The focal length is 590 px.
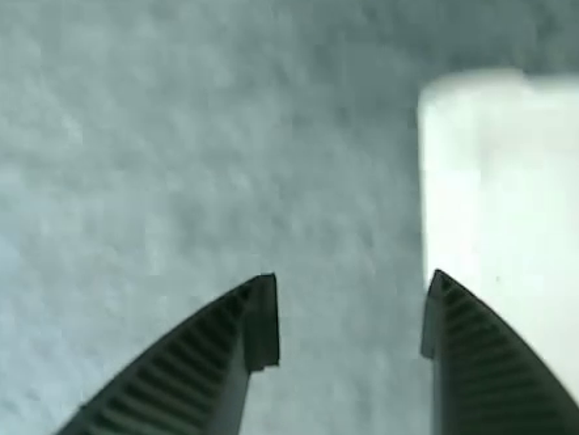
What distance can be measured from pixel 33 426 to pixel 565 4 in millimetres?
211

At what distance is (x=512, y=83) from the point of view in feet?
0.521

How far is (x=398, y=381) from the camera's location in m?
0.193

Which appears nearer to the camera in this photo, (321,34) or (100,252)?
(321,34)

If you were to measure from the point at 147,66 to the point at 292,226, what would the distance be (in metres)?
0.061

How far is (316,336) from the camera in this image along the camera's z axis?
0.189 m

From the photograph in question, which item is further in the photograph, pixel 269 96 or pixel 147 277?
pixel 147 277

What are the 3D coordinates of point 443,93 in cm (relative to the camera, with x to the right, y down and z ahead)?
(4.2, -3.4, 16.1)

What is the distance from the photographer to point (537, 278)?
177mm

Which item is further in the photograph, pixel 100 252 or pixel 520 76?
pixel 100 252

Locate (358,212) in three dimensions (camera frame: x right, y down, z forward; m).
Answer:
(0.020, -0.001, 0.173)

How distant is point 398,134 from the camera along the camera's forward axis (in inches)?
6.49

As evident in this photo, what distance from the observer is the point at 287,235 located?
6.98 inches

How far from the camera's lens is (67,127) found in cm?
17.2

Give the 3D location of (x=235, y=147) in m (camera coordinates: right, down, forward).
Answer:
(-0.016, -0.020, 0.170)

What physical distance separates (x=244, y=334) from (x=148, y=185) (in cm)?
7.6

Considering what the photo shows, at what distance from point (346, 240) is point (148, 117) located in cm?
6.8

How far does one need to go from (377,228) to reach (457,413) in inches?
3.53

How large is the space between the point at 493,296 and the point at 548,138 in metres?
0.051

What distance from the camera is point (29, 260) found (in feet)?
0.612

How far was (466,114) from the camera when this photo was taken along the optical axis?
0.162 meters
